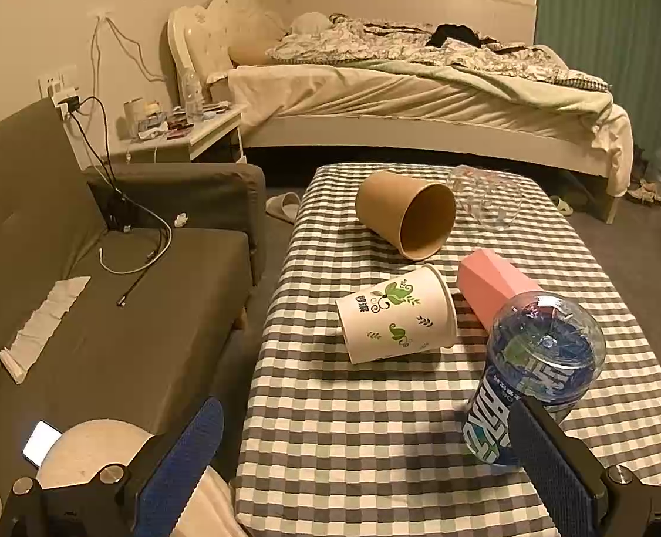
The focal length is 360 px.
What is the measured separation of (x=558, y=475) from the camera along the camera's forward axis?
0.212 ft

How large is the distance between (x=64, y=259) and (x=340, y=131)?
3.778 feet

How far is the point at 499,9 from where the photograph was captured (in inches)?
82.05

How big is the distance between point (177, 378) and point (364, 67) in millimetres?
1364

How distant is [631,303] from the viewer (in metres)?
1.013

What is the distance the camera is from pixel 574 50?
2.123m

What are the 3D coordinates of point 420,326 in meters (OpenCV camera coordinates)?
(0.065, 0.042, 0.254)

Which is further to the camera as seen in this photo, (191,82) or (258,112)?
(258,112)

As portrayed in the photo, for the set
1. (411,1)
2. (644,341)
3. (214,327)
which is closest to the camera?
(644,341)

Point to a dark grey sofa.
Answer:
[26, 271]

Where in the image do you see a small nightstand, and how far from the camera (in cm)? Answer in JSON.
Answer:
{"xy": [187, 141], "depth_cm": 100.8}

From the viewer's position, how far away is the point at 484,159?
1591 millimetres

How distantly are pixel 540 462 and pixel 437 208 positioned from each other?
353mm

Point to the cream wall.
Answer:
[56, 24]

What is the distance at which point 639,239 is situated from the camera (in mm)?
1361

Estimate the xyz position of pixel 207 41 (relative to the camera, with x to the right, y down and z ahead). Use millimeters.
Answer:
(-606, -1080, 1401)

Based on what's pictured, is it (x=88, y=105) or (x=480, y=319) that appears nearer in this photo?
(x=480, y=319)

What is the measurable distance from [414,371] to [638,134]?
12.410 feet

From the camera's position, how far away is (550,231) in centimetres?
43.9

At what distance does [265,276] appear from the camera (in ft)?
4.020
